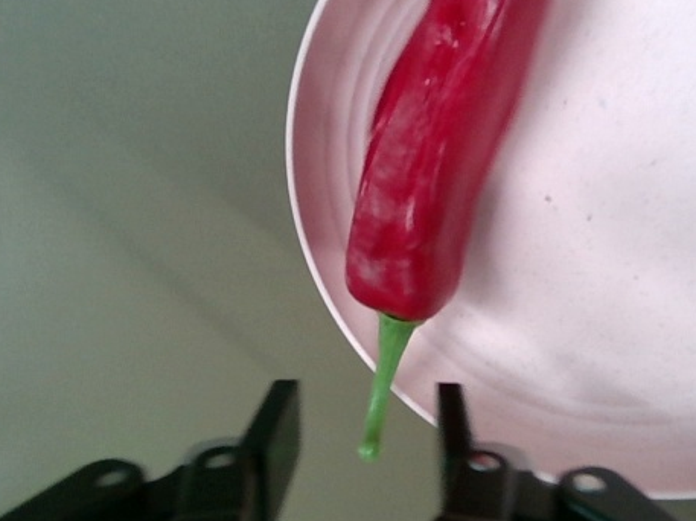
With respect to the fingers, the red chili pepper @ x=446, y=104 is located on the right.
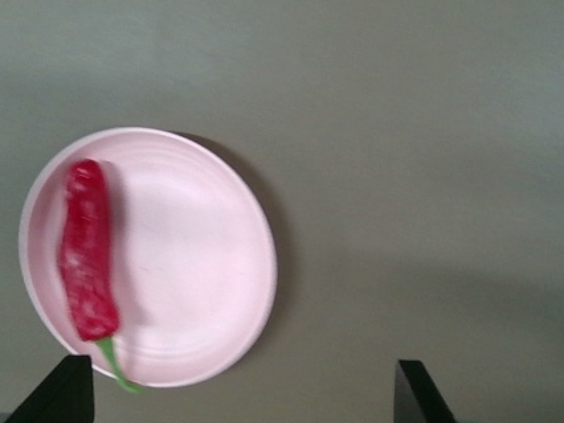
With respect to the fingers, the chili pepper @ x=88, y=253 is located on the left.
